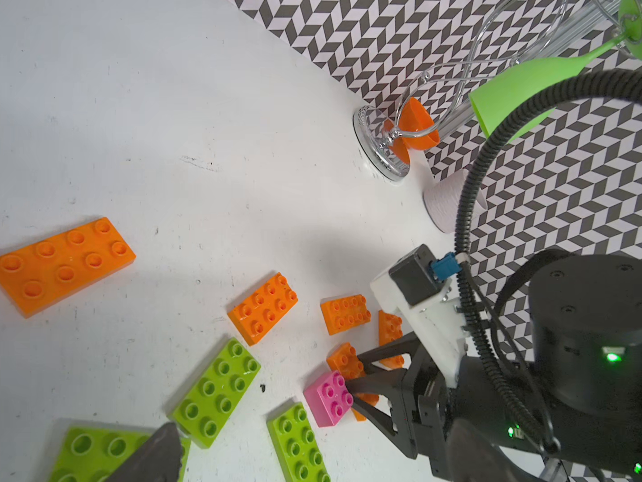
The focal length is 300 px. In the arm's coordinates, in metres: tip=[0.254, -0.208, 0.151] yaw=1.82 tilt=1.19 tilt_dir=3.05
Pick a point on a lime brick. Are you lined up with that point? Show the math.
Lime brick: pixel (103, 462)
Where the gripper would land, going straight down: (152, 446)
Error right in the picture ≈ -0.026 m
Error up in the picture ≈ -0.008 m
Picture right, in the arm's axes = (cos(yaw), sin(yaw)) = (cos(1.82), sin(1.82)) = (-0.247, 0.969)
Picture up, in the arm's axes = (-sin(yaw), cos(yaw)) = (-0.969, -0.247)
Move = error right × picture right + error up × picture up = -0.026 × (-0.247, 0.969) + (-0.008) × (-0.969, -0.247) = (0.014, -0.023) m
Goal = tip + move = (0.254, -0.208) + (0.014, -0.023) = (0.268, -0.231) m
Length of the move = √(0.014² + (-0.023)²) = 0.027 m
Lined up (within 0.02 m)? 0.027 ≥ 0.02, so no
